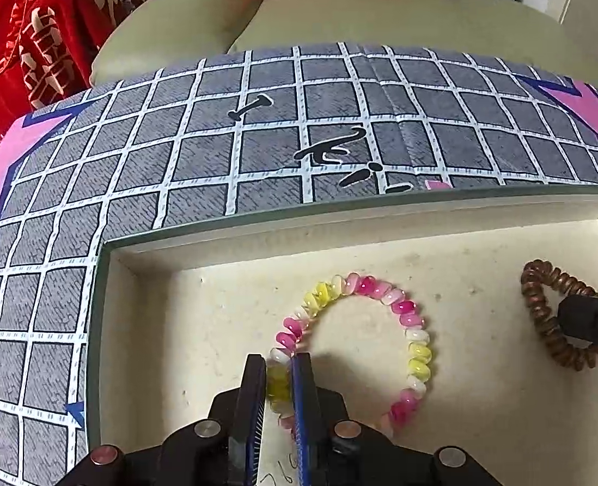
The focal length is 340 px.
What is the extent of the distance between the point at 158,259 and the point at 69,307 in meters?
0.066

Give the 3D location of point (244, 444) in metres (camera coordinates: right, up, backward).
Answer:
(-0.012, -0.046, -0.067)

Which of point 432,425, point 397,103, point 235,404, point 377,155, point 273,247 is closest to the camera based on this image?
point 235,404

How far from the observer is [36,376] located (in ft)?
0.414

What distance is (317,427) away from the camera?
0.241ft

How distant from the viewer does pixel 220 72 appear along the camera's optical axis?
0.237m

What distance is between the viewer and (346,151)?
0.183 metres

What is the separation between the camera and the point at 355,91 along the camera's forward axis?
0.212 m

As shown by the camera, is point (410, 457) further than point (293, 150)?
No

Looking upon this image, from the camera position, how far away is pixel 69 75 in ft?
1.729

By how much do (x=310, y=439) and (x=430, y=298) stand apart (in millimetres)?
90

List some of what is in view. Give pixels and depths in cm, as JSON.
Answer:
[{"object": "cream tray", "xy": [385, 227], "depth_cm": 14.2}, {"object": "grey checked cloth", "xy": [167, 166], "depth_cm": 18.7}]

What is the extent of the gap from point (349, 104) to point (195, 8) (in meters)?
0.468

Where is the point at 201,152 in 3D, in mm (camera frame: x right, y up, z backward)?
(-57, 55, -190)

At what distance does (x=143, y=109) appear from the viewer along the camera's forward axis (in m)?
0.223

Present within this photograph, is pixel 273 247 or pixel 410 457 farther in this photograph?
pixel 273 247

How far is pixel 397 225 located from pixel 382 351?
54 mm

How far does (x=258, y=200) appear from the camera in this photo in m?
0.170
